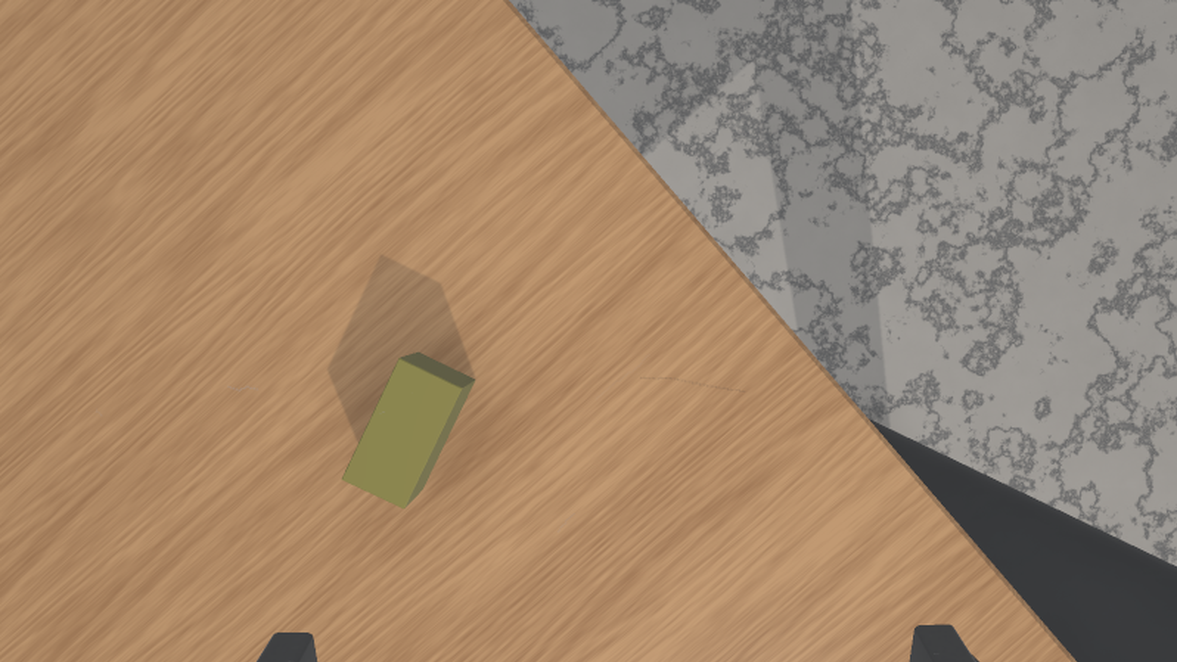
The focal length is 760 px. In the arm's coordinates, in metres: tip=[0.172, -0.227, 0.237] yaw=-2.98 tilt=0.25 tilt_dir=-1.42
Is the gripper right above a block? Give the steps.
Block: pixel (407, 429)
Where the gripper would land: (612, 441)
Error right in the picture ~ -0.070 m
Error up in the picture ~ 0.010 m
Picture right, in the arm's axes = (cos(yaw), sin(yaw)) = (cos(-2.98), sin(-2.98)) = (-0.987, -0.161)
Picture up, in the arm's axes = (-sin(yaw), cos(yaw)) = (0.161, -0.987)
Move = error right * picture right + error up * picture up = -0.070 * (-0.987, -0.161) + 0.010 * (0.161, -0.987) = (0.071, 0.001) m
Goal = tip + move = (0.172, -0.227) + (0.071, 0.001) = (0.243, -0.226) m
Length of the move = sqrt(0.071**2 + 0.001**2) = 0.071 m
Lined up (within 0.02 m)? 0.071 >= 0.02, so no
